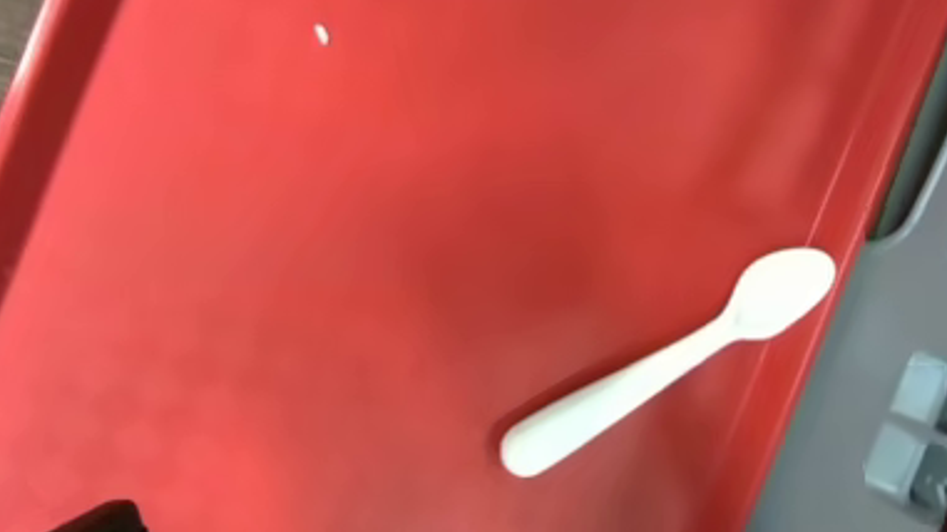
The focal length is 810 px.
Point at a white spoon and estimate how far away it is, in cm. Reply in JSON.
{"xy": [786, 282], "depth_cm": 33.2}
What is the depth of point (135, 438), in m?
0.24
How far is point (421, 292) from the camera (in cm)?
27.6
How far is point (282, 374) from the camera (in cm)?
26.1
